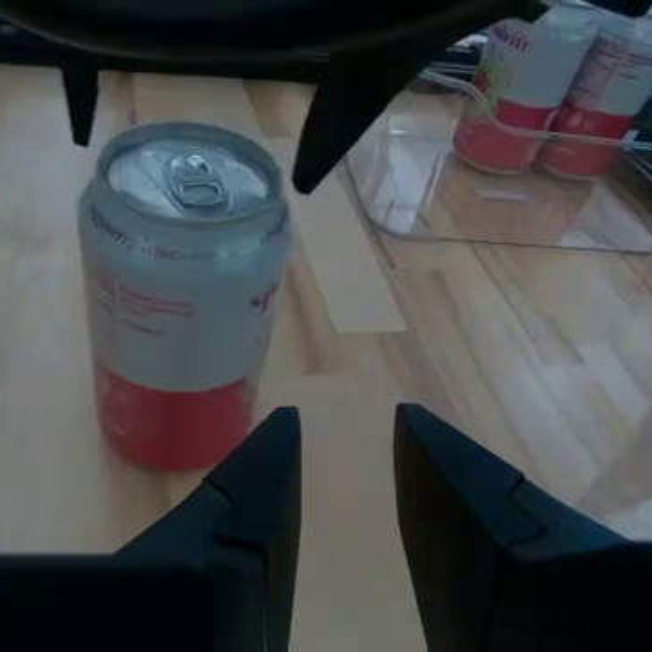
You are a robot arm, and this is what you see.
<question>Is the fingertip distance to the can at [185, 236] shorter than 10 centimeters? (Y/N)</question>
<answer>Y.</answer>
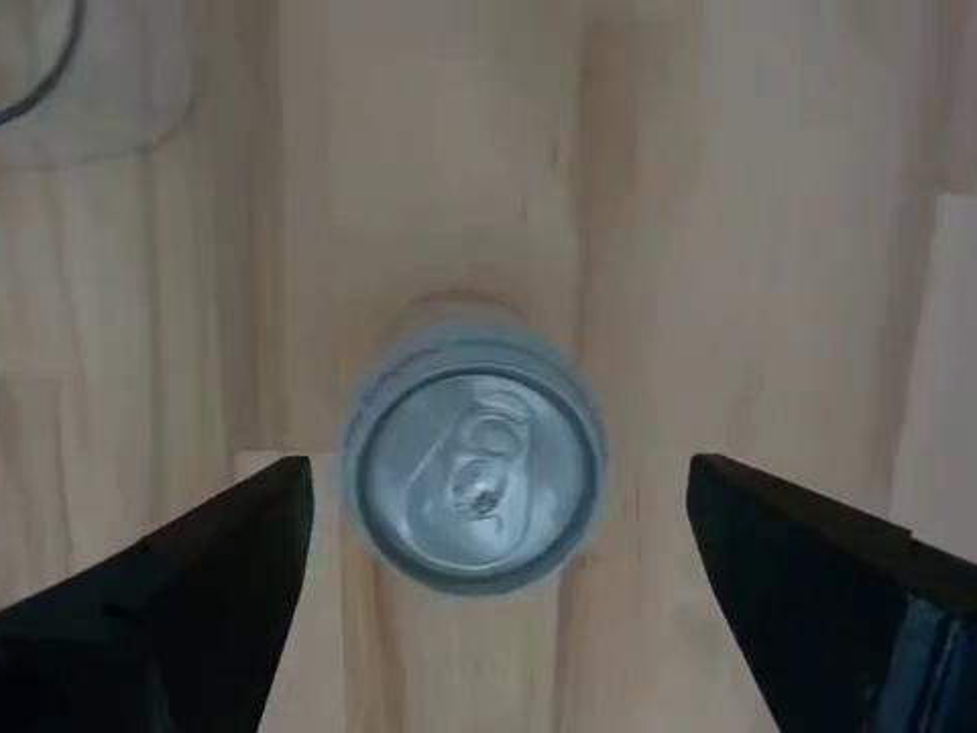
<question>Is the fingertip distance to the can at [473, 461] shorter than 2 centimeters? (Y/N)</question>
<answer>N.</answer>
